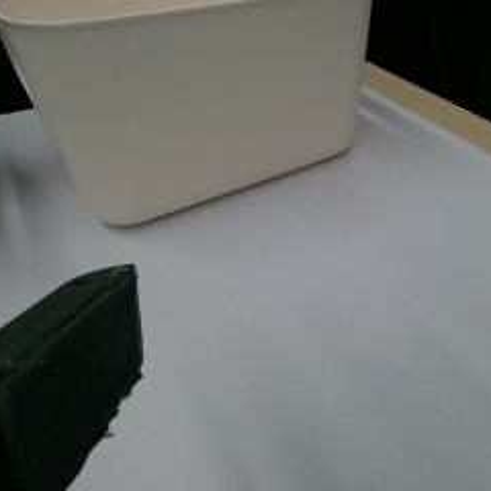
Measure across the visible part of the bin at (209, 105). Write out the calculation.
Actual span ≈ 23.9 cm
Opposite edges: (37, 112), (356, 112)
Span in pixels = 356 − 37 = 319 px
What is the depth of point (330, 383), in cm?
24.2
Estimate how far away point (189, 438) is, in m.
0.219
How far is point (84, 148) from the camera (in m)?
0.278
